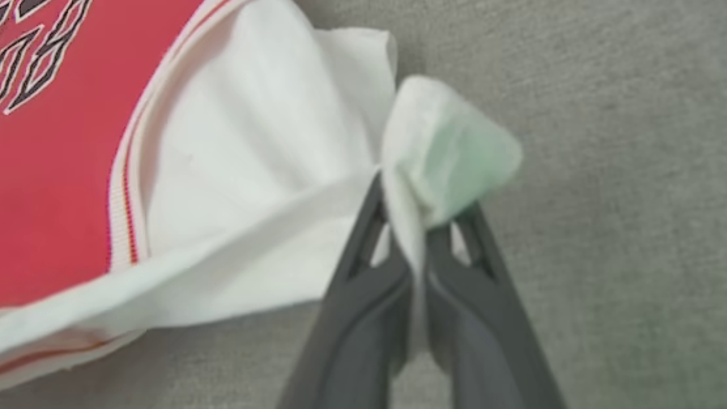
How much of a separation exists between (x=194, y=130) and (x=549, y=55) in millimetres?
93

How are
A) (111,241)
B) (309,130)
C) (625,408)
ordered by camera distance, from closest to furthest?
(625,408) < (309,130) < (111,241)

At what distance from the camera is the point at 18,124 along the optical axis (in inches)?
9.13

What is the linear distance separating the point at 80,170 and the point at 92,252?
0.030 metres

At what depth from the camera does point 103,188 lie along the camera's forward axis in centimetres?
19.3

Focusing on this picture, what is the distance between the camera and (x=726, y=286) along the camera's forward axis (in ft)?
0.395

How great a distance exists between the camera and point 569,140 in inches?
5.71

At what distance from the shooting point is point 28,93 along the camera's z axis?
0.239 m

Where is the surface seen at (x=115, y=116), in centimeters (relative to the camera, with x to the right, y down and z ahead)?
(-7.8, -2.8, 20.4)

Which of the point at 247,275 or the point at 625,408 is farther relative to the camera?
the point at 247,275

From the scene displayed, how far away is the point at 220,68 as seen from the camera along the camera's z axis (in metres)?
0.170

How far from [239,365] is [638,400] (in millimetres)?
98

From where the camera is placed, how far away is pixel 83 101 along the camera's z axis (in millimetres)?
218

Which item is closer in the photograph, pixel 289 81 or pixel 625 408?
pixel 625 408

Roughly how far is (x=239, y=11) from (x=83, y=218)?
0.079 meters

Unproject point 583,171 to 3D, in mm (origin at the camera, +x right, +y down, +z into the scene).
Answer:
(50, -7, 141)

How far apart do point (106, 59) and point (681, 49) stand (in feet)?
0.597

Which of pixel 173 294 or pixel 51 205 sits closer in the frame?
pixel 173 294

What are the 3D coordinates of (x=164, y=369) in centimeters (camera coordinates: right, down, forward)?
(-5.4, 4.5, 18.3)

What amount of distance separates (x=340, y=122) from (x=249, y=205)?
0.030m

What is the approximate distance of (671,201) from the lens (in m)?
0.130

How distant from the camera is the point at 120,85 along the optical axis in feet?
0.689

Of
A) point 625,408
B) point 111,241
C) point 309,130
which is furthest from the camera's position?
point 111,241
